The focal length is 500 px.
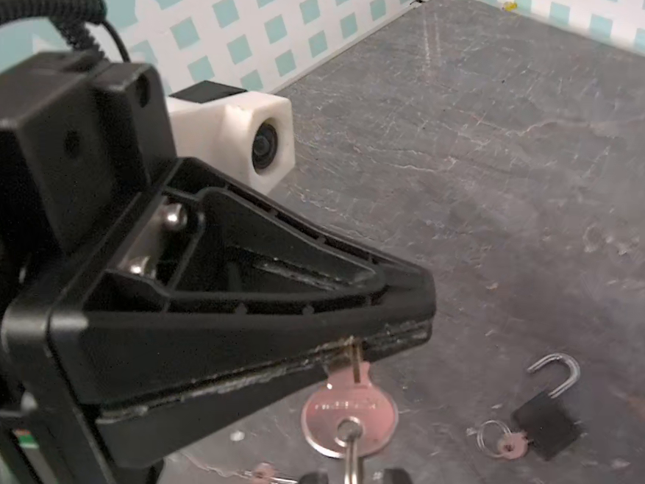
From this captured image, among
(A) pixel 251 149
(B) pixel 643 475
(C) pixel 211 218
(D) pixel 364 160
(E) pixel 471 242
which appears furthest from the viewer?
(D) pixel 364 160

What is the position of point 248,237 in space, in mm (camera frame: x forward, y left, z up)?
(139, 20, 2)

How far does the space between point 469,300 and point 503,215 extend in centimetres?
9.1

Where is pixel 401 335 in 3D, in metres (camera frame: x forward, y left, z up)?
(0.122, -0.020, -0.021)

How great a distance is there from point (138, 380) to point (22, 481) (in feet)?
0.134

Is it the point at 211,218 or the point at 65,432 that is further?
the point at 211,218

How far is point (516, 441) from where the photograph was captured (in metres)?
0.315

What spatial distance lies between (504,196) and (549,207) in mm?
41

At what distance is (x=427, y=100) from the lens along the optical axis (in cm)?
56.4

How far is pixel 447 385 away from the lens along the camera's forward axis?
353 millimetres

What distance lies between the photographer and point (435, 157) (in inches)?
19.75

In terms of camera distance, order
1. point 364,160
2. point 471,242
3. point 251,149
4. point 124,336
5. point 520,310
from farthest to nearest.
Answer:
point 364,160
point 471,242
point 520,310
point 251,149
point 124,336

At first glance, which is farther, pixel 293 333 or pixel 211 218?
pixel 211 218

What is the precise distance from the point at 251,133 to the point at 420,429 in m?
0.237

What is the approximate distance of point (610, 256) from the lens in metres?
0.381

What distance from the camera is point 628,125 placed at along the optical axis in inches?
18.18

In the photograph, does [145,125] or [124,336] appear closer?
[124,336]

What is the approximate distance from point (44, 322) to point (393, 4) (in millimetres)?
805

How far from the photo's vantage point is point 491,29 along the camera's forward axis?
62.6 cm

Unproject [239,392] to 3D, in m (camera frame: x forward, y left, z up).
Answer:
(0.113, 0.018, -0.031)

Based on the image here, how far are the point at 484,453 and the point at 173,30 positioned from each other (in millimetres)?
561

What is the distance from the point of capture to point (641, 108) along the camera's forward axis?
0.472 m

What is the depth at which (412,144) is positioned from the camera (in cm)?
52.4
